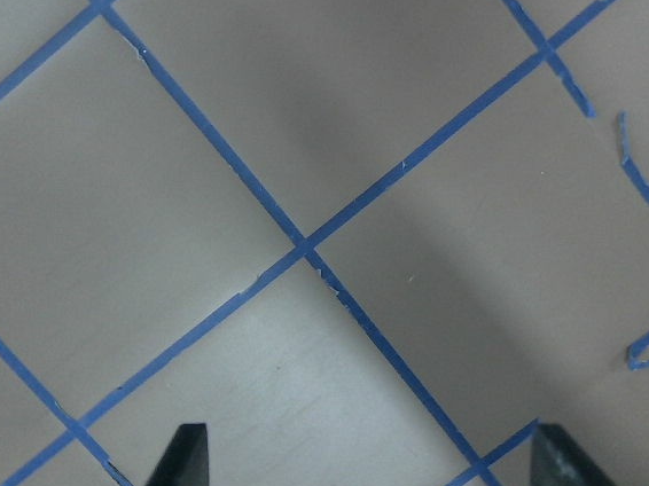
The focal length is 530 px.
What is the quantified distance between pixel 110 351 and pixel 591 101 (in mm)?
444

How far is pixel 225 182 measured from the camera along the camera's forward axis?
1.405 feet

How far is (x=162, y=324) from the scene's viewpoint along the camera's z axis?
0.44 meters

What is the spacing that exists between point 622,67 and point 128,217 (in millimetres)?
416

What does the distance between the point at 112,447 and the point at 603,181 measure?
468mm

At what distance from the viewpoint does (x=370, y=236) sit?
0.44 meters

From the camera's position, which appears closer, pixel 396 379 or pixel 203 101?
pixel 203 101

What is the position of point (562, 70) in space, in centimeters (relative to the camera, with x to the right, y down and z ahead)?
(19.1, -13.9, 42.4)

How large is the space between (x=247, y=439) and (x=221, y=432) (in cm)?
2.2

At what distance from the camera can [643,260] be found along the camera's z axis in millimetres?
443

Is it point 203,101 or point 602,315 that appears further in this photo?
point 602,315

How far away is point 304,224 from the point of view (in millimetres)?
434

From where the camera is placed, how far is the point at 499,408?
17.92 inches

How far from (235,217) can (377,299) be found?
0.14 meters

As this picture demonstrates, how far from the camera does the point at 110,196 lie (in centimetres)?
42.7

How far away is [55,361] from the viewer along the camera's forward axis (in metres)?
0.44

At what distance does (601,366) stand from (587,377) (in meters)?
0.01

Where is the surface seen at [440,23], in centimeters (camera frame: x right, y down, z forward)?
(9.2, -17.3, 41.8)

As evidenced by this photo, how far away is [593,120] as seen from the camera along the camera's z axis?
430 millimetres

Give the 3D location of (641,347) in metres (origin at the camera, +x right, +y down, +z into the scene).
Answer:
(0.271, 0.090, 0.452)
